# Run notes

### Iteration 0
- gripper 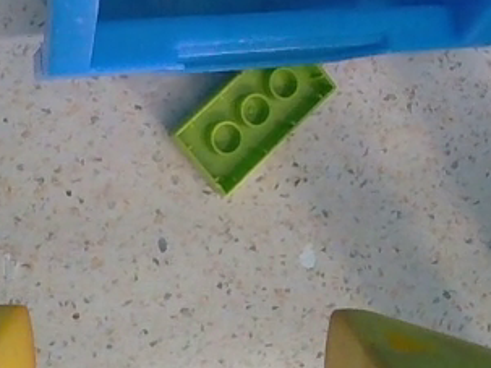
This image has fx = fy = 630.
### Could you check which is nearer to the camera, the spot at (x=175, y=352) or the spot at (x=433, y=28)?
spot at (x=433, y=28)


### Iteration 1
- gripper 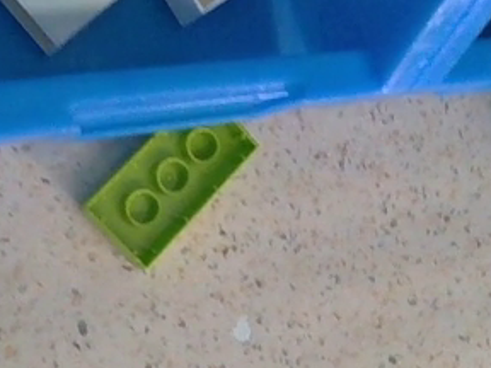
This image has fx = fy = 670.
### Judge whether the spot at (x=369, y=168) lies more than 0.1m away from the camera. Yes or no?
yes

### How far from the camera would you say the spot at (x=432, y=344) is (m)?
0.300

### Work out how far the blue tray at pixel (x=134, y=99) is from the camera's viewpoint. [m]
0.187

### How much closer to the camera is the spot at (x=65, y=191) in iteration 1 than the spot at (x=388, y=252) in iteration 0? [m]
0.058

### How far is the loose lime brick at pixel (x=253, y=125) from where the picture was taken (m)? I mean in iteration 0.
0.242

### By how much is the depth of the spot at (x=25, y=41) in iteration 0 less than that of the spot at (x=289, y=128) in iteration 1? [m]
0.056

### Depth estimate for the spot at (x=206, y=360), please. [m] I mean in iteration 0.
0.257

